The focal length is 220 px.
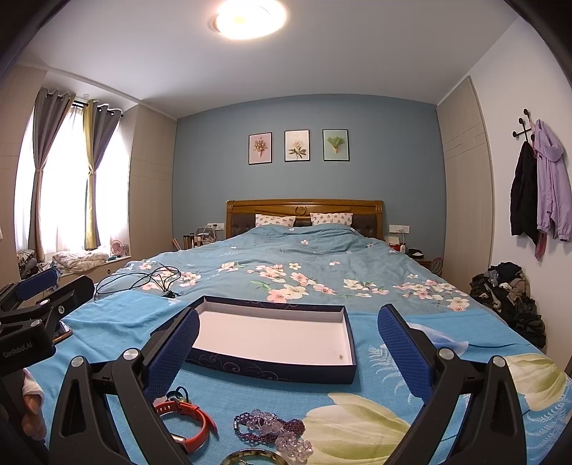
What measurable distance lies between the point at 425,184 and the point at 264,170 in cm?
192.1

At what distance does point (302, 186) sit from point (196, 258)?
5.110 ft

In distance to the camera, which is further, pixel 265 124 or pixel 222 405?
pixel 265 124

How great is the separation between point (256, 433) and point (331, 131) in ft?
8.696

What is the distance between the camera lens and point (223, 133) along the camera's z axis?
8.190ft

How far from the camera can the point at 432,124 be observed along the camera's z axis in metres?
1.966

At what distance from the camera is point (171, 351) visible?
0.071m

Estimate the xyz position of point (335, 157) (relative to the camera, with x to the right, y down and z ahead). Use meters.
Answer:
(0.539, -1.019, 2.297)

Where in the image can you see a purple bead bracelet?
(265,423)

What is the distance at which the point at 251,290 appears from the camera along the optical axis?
26.88 inches

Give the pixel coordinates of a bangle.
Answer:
[250,457]

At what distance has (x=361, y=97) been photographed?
6.911ft

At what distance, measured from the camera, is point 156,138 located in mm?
2275

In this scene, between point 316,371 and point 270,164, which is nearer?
point 316,371

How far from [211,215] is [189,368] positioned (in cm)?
264.5

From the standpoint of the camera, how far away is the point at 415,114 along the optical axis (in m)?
1.997

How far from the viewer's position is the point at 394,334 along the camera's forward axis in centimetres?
8.5

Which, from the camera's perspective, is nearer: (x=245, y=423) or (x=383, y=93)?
(x=245, y=423)

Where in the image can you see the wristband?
[186, 421]

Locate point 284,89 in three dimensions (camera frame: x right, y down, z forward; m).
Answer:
(-0.032, -1.880, 2.129)
